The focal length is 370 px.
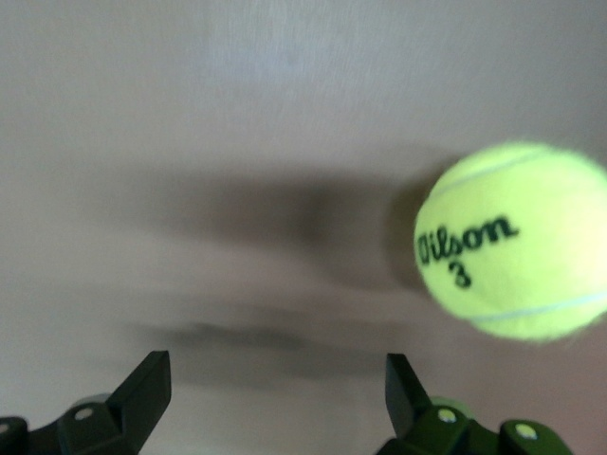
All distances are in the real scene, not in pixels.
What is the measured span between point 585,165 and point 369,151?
75 millimetres

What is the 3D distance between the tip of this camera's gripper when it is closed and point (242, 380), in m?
0.04

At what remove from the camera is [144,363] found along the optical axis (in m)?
0.14

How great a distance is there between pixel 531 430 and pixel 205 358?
143 mm

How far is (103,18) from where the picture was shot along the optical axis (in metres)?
0.14

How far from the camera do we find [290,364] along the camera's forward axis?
0.608ft

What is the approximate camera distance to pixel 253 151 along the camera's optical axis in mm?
156

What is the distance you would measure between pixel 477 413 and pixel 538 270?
0.13 meters

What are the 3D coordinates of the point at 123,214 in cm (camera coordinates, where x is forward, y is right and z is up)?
(16.4, -8.2, 0.6)

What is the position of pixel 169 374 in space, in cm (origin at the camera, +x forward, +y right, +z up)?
(15.1, -5.6, -6.0)

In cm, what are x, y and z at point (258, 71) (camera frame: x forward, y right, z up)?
(14.7, -1.9, 6.3)

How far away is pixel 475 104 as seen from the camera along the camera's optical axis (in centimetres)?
15.0

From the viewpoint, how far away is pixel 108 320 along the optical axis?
18.0 cm

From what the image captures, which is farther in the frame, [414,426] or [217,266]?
[217,266]

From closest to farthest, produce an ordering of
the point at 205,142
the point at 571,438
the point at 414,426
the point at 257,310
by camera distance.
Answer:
the point at 414,426, the point at 205,142, the point at 257,310, the point at 571,438

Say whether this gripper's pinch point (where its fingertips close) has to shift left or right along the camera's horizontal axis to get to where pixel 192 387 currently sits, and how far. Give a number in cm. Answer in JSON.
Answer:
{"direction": "left", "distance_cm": 4.8}

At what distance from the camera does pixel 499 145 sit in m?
0.15

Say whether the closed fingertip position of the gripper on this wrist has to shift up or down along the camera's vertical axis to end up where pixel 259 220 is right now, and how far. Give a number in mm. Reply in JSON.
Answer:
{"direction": "up", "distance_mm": 64}

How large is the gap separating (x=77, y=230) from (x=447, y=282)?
6.26 inches

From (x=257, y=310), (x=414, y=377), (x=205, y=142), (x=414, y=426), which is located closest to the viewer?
(x=414, y=426)

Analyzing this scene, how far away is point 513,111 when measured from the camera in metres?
0.15

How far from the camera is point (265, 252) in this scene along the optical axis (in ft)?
0.55

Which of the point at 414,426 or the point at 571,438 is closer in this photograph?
the point at 414,426

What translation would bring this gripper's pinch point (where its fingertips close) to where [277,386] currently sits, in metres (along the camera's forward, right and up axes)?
(0.025, -0.004, -0.022)

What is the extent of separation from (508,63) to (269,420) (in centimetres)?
20.3

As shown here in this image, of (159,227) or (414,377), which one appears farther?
(159,227)

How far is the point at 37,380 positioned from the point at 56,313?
43 mm
